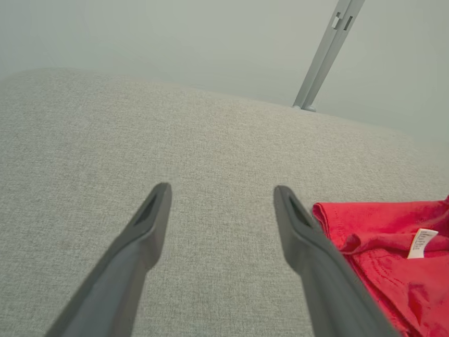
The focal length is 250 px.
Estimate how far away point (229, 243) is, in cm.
21.9
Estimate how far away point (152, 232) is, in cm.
7.9
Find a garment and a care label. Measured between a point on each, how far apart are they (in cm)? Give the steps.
Garment: pixel (444, 322), depth ≈ 19.9 cm
Care label: pixel (426, 235), depth ≈ 22.8 cm
Difference across the image ≈ 6.7 cm
Depth difference = 22.8 − 19.9 = 2.9 cm
Straight-line distance = √(difference across the image² + depth difference²) = √(6.7² + 2.9²) = 7.3 cm
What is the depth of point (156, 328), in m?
0.168
